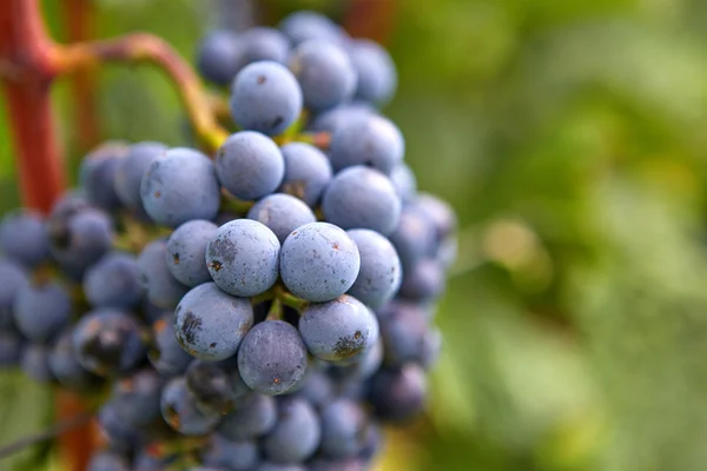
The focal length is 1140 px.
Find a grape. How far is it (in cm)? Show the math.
Pixel: (319, 261)
Endpoints: (281, 273), (357, 251)
Apparent span = sqrt((357 - 281)^2 + (273 - 251)^2) = 79 px
Physical span ≈ 1.3 cm
Distance = focal length * physical span / apparent span = 1140 * 1.3 / 79 = 18.8 cm
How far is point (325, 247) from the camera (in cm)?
18.6
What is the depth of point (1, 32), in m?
0.230
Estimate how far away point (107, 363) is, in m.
0.214
